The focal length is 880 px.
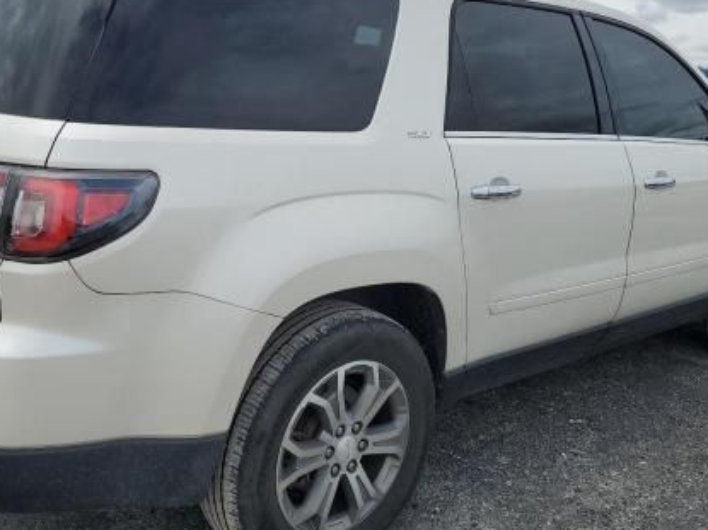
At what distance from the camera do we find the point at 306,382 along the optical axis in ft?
7.63

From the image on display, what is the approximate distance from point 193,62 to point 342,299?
0.80 metres

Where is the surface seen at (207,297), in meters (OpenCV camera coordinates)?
(-0.35, 0.08, 2.07)

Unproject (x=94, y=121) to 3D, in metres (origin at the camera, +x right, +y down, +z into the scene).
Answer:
(-0.59, -0.33, 1.99)

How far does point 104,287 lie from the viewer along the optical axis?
6.41ft

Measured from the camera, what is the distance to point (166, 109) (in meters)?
2.09

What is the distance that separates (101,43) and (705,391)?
11.3 feet

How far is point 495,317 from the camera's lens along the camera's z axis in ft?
9.69

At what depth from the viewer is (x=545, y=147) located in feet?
10.0

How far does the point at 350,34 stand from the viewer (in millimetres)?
2522

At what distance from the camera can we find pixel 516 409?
3.92 m

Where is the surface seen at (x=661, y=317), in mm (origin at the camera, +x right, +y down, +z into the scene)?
(1340, 230, 3902)

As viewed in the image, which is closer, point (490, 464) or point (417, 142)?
point (417, 142)

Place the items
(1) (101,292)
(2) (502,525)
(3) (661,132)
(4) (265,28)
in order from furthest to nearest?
(3) (661,132) → (2) (502,525) → (4) (265,28) → (1) (101,292)

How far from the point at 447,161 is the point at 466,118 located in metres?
0.21

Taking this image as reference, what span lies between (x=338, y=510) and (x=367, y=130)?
1126mm

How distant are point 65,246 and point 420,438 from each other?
1.29 metres

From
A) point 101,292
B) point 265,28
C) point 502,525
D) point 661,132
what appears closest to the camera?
point 101,292

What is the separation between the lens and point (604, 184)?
3.28 meters

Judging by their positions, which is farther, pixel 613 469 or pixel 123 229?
pixel 613 469

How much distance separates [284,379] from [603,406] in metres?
2.23

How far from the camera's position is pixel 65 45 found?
206 centimetres

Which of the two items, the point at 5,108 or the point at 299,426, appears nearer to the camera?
the point at 5,108
